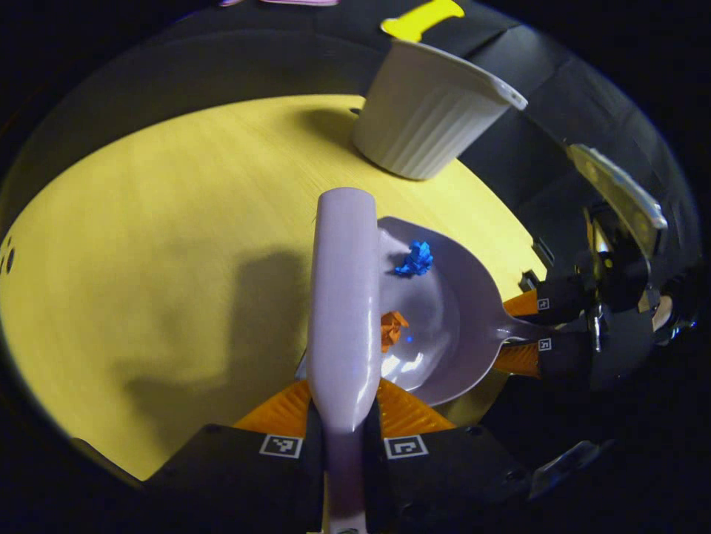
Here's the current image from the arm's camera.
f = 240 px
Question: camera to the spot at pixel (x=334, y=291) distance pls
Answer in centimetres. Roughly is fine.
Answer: approx. 11 centimetres

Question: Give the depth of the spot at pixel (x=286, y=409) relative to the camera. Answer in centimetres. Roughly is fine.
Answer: approx. 9 centimetres

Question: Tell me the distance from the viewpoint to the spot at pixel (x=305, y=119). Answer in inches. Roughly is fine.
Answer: approx. 15 inches

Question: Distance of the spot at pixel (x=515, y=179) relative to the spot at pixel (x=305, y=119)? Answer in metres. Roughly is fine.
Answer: approx. 0.67 metres

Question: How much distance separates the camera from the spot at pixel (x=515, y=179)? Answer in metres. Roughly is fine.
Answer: approx. 0.61 metres

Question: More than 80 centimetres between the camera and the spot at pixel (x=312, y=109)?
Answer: no

